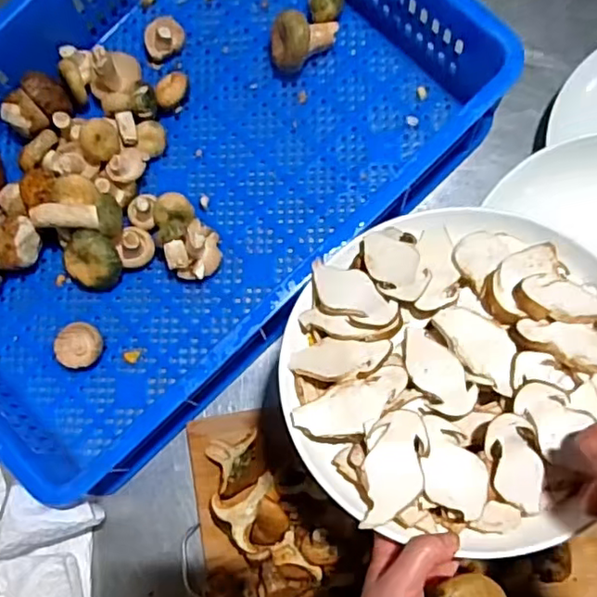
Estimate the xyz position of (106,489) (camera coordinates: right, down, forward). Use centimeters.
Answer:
(-19.3, 19.2, 56.1)

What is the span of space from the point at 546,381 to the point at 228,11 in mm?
543

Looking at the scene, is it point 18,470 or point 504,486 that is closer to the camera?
point 504,486

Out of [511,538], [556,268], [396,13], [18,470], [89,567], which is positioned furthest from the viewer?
[396,13]

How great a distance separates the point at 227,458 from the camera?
53.7cm

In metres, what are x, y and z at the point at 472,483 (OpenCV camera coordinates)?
(0.108, 0.117, 0.362)

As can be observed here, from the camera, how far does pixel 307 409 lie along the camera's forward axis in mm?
398

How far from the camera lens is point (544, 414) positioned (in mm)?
372

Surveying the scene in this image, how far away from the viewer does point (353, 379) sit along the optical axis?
1.315 ft

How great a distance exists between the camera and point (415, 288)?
42.0 centimetres

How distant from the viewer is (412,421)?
378 mm

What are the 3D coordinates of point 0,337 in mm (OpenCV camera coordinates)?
(-318, 45, 616)

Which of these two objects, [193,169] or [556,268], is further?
[193,169]

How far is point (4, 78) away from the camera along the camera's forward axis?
0.64 m

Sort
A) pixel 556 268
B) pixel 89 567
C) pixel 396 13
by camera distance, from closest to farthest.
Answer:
pixel 556 268 → pixel 89 567 → pixel 396 13

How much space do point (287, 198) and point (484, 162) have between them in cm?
21.1

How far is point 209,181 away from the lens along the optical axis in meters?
0.66

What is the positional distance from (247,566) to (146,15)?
2.010 feet

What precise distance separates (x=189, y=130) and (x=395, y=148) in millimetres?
222

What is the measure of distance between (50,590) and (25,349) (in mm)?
248

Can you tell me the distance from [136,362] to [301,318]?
24.5 cm

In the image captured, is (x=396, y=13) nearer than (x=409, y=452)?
No

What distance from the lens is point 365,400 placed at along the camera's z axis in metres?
0.39
